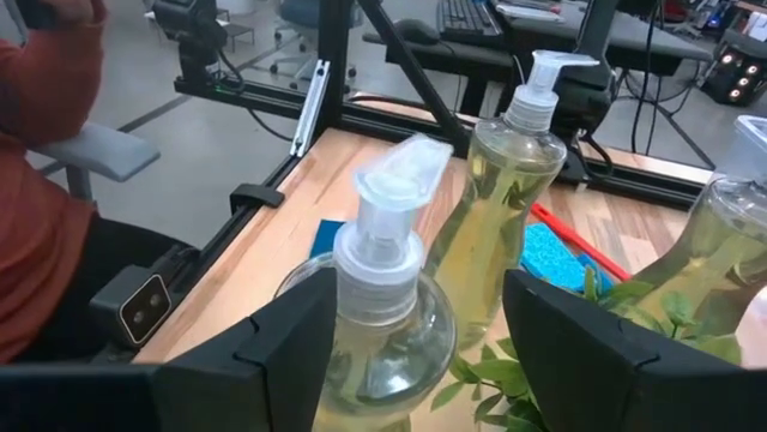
> Please tell me how far I should go up or down in the end effector's frame to center on the bottle at [518, 154]. I need it in mm. Number only. Use signs: + is up.
6
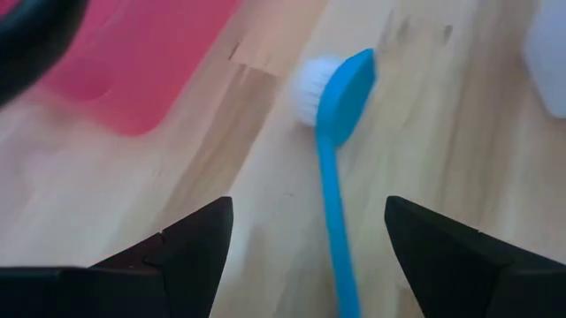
> Please tell me how far I should go up or down in the end effector's frame to center on the blue brush. I need it in mm. Number only. Use signs: + is up.
45
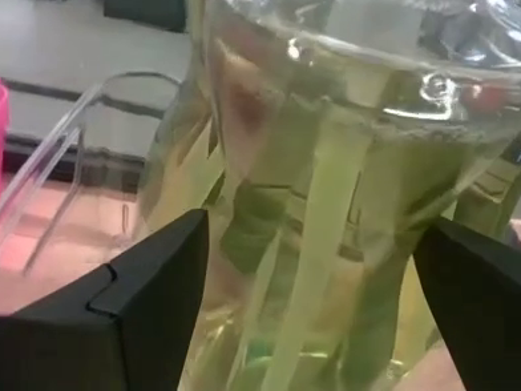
> Please tell me how far I should go up or down in the end effector's frame to center on the bottle at [392, 99]. I need it in mm. Number only. Count up as positive.
34
